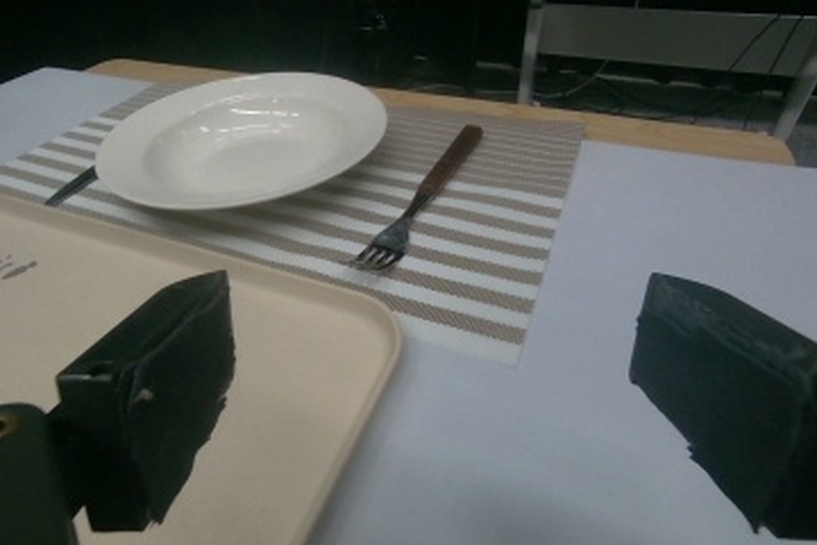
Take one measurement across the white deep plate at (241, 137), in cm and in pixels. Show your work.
Real span ≈ 20.9 cm
Edges: (96, 167), (386, 114)
Apparent span = sqrt((386 - 96)^2 + (167 - 114)^2) = 295 px
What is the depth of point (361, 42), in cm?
173.6
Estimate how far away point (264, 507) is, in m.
0.193
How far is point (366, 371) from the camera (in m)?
0.238
